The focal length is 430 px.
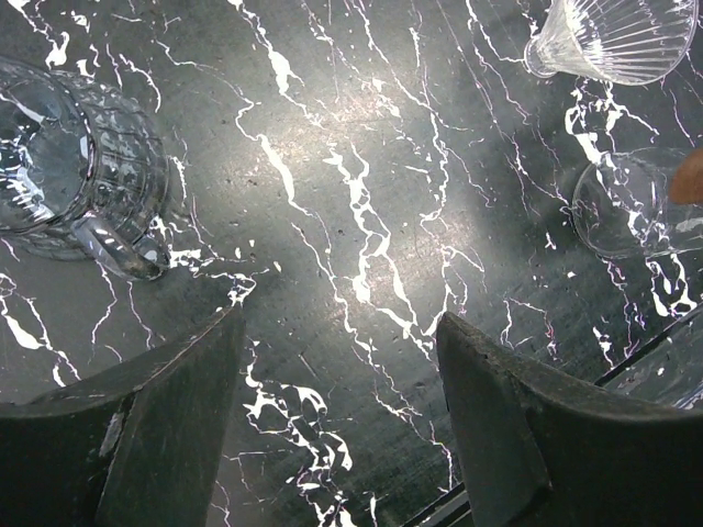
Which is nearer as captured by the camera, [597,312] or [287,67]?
[287,67]

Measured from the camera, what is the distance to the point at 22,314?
273 mm

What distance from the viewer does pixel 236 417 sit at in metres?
0.31

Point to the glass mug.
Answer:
[66,165]

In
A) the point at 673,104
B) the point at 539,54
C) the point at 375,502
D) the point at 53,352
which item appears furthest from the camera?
the point at 673,104

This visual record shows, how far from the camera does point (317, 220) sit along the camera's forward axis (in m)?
0.31

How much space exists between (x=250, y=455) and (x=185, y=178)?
202 mm

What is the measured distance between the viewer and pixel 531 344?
352 millimetres

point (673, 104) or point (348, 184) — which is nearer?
point (348, 184)

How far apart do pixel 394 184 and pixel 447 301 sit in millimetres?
98

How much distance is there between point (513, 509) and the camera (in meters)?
0.08

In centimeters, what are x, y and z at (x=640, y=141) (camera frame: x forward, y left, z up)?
(35.5, -24.9, 10.5)

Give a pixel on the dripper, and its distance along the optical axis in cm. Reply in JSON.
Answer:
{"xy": [615, 38], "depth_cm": 33.6}

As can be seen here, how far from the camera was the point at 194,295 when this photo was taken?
0.964ft

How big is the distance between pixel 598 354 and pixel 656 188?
14.8cm

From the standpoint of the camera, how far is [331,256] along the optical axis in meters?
0.31

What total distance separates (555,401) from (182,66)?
0.962ft

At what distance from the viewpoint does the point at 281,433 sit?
0.32 meters

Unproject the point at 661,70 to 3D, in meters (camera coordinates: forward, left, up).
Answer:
(0.266, -0.199, 0.122)
